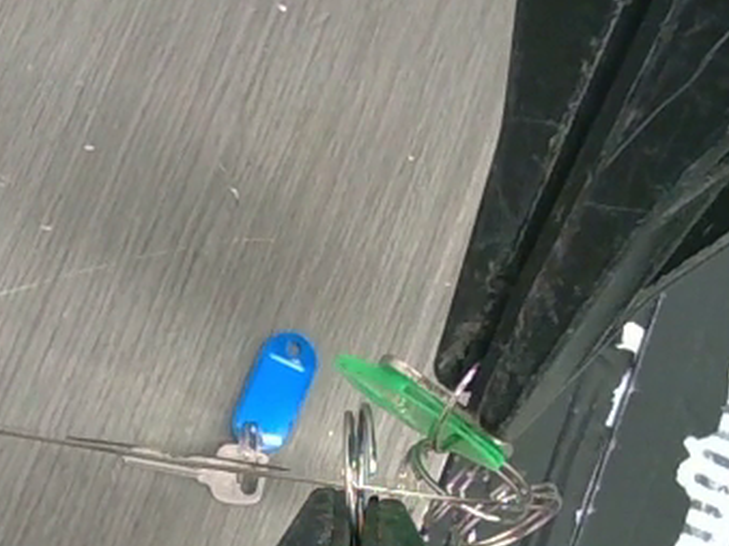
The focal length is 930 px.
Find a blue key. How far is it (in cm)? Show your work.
Pixel: (280, 379)
Endpoints: (251, 446), (300, 334)
Span in pixels = sqrt((300 - 251)**2 + (446 - 334)**2) = 122 px
Real span ~ 4.7 cm
Depth = focal length * real span / span in pixels = 930 * 4.7 / 122 = 35.8 cm
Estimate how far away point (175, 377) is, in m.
0.35
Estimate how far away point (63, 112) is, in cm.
34.8
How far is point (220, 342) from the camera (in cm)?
35.4
